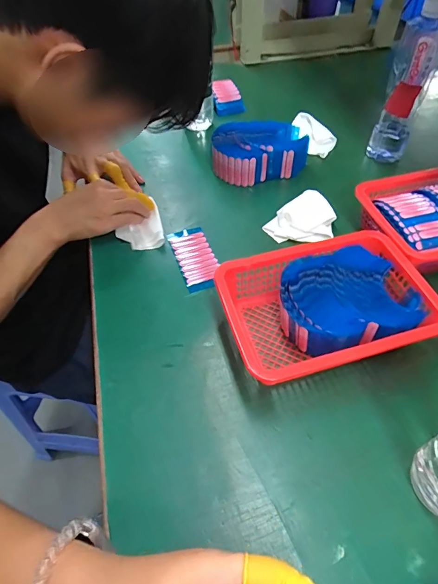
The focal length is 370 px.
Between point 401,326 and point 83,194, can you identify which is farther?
point 83,194

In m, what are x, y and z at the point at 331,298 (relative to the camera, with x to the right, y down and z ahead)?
(0.126, 0.007, 0.415)

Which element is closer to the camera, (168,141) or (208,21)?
(208,21)

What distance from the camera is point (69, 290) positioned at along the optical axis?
619mm

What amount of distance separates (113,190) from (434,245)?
42.9cm

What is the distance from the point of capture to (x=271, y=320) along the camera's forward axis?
458 millimetres

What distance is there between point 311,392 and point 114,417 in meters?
0.212

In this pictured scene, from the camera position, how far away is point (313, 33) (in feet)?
3.329

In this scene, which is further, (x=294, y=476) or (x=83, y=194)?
(x=83, y=194)

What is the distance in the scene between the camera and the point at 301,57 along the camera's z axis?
984mm

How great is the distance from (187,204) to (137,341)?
0.865ft

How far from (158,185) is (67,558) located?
53.6 centimetres

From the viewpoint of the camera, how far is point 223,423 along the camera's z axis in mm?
381

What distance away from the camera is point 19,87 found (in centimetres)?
40.4

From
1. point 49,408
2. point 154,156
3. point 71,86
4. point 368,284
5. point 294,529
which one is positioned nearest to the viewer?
point 294,529

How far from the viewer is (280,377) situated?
0.351 m

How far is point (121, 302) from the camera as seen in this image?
0.488 metres

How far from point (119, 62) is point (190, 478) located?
0.383 metres

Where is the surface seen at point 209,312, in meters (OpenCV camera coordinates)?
(-0.012, 0.026, 0.463)

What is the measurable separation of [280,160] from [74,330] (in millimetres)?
452

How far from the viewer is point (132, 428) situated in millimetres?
382

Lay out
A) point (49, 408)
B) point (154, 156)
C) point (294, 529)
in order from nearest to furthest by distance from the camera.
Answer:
point (294, 529) → point (154, 156) → point (49, 408)

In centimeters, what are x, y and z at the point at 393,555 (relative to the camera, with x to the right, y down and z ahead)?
(14.6, 22.1, 31.1)
